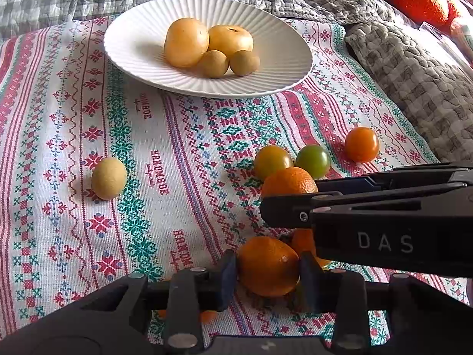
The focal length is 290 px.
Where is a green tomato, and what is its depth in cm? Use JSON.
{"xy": [313, 159], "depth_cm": 22.0}
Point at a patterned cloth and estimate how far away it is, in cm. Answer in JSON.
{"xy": [51, 108], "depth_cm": 18.8}
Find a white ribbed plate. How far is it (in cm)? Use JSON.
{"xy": [134, 39], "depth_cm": 23.5}
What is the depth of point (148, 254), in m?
0.16
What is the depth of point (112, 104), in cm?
20.8
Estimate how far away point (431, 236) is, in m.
0.07
